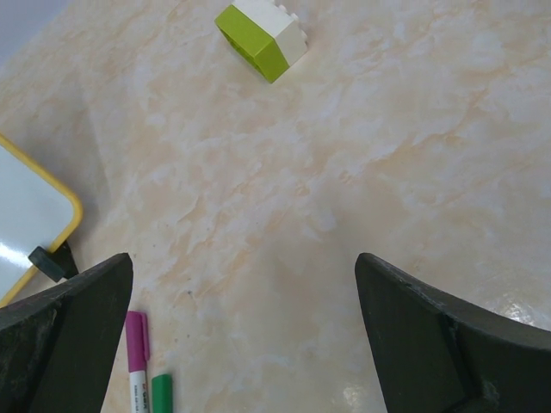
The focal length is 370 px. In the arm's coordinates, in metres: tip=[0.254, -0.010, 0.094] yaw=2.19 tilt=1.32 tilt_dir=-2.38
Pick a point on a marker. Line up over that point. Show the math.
Marker: at (136, 322)
Spot straight below the gripper: (313, 296)
Gap right in the picture ≈ -0.125 m
Gap up in the picture ≈ -0.010 m
Picture right, in the arm's axes = (cos(yaw), sin(yaw)) = (cos(2.19), sin(2.19)) = (-0.580, 0.814)
Picture up, in the arm's axes = (-sin(yaw), cos(yaw)) = (-0.814, -0.580)
Move = gap right × picture right + gap up × picture up = -0.125 × (-0.580, 0.814) + (-0.010) × (-0.814, -0.580) = (0.081, -0.096) m
Goal = tip + move = (0.254, -0.010) + (0.081, -0.096) = (0.335, -0.106) m
Distance to move = √(0.081² + (-0.096)²) = 0.126 m
Lined up already (within 0.02 m)? 0.126 ≥ 0.02, so no
